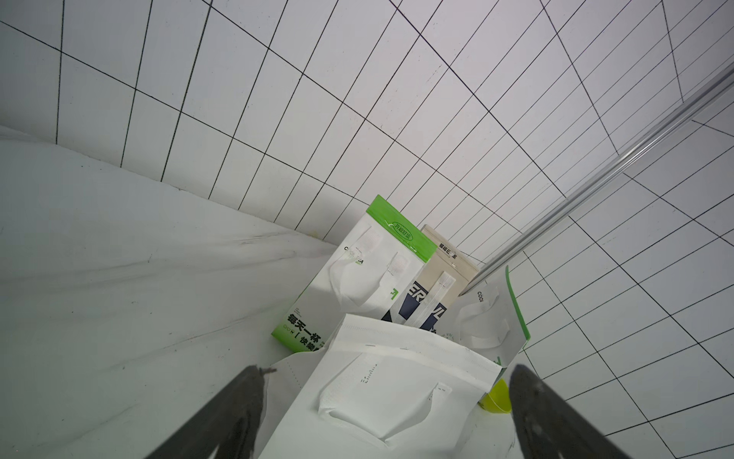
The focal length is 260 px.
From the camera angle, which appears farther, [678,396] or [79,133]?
[678,396]

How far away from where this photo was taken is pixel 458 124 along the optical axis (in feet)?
1.810

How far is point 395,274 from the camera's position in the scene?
404mm

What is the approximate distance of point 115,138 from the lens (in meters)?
0.420

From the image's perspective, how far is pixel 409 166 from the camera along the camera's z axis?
0.595 meters

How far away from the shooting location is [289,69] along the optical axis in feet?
1.361

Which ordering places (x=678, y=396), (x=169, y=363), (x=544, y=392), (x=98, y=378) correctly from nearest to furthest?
(x=544, y=392), (x=98, y=378), (x=169, y=363), (x=678, y=396)

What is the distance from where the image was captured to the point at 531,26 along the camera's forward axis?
1.495 feet

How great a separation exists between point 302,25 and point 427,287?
0.441 metres

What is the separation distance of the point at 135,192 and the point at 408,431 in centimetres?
53.1

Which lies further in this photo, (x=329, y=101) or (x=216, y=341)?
(x=329, y=101)

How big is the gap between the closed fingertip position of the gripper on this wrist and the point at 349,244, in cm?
30.1

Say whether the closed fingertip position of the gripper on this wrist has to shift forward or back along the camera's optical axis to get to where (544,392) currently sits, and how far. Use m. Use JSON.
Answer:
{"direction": "back", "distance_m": 0.017}

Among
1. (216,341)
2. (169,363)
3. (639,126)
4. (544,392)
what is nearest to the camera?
(544,392)

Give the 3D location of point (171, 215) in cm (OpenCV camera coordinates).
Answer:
(-35.5, -2.4, 44.0)

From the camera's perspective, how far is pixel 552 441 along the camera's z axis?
7.0 centimetres

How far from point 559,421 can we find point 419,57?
19.85 inches

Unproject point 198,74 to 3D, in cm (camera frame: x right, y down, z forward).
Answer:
(-27.6, -22.3, 39.2)

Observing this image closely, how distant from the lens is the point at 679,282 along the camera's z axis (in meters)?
0.581

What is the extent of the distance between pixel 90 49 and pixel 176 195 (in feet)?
0.682

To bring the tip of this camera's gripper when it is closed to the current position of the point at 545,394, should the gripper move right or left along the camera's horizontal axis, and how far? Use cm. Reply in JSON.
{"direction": "right", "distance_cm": 4.9}

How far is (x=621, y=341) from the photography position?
627mm

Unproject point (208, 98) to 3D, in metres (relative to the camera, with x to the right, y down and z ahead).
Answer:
(-0.277, -0.200, 0.415)

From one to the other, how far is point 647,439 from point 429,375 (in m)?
0.638

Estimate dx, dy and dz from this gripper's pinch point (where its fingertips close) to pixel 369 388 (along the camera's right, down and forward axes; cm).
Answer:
(-1.0, 10.5, 17.6)

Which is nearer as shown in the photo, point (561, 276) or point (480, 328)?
point (480, 328)

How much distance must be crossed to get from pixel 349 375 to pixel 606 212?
32.88 inches
